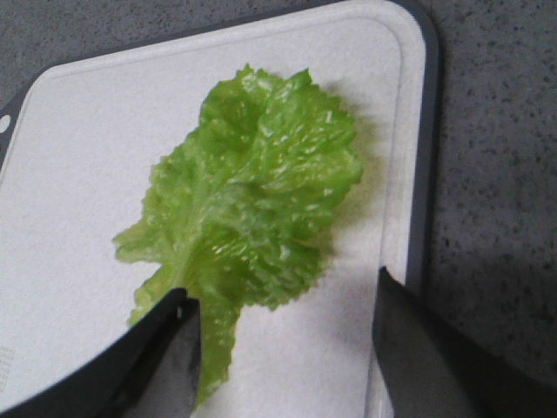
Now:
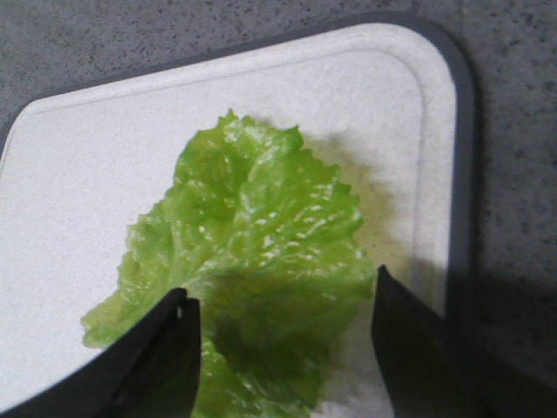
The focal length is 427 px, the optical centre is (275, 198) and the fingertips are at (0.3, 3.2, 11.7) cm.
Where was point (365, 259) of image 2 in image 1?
[356, 161]
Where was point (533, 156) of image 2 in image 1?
[479, 93]
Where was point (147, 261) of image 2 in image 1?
[170, 192]
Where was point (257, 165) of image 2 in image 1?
[273, 101]
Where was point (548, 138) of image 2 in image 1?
[490, 80]
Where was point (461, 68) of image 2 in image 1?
[430, 31]
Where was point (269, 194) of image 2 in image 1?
[283, 121]
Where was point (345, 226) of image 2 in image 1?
[343, 140]
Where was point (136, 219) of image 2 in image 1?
[158, 160]
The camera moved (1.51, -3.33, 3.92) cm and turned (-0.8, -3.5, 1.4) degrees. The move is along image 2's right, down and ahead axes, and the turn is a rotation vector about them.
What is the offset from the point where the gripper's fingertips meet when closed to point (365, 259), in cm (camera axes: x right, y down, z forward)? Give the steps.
Same point in image 1: (356, 161)
Lens distortion: small
Without the rotation = (356, 161) rotated by (0.8, 3.5, -1.4) degrees = (382, 152)
Disparity in y = 152 - 259 = -107 px
Pixels from centre = 152 - 198 = -46 px
Depth = (focal length * move down - pixels from centre * move ahead) / disparity = (427 * (-3.33) - (-46) * 3.92) / (-107) = (-1421.91 - (-180.32)) / (-107) = -1241.59 / (-107) = 11.6 cm
Right of the camera = (x - centre x) * depth / focal length = (365 - 275) * 11.6 / 427 = 2.4 cm
Down from the camera = (y - centre y) * depth / focal length = (259 - 198) * 11.6 / 427 = 1.7 cm
Offset = (right, down, depth) - fingertips = (2.4, 1.7, 11.6) - (0.3, 3.2, 11.7) = (2.1, -1.5, -0.1) cm
Between the fingers? maybe
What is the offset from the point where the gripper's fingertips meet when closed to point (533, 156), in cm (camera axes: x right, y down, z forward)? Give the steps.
Same point in image 1: (479, 93)
Lens distortion: small
Without the rotation = (479, 93) rotated by (0.8, 3.5, -1.4) degrees = (510, 78)
Disparity in y = 78 - 156 = -78 px
Pixels from centre = 78 - 198 = -120 px
Depth = (focal length * move down - pixels from centre * move ahead) / disparity = (427 * (-3.33) - (-120) * 3.92) / (-78) = (-1421.91 - (-470.4)) / (-78) = -951.51 / (-78) = 12.2 cm
Right of the camera = (x - centre x) * depth / focal length = (533 - 275) * 12.2 / 427 = 7.4 cm
Down from the camera = (y - centre y) * depth / focal length = (156 - 198) * 12.2 / 427 = -1.2 cm
Offset = (right, down, depth) - fingertips = (7.4, -1.2, 12.2) - (0.3, 3.2, 11.7) = (7.1, -4.4, 0.5) cm
Between the fingers? no
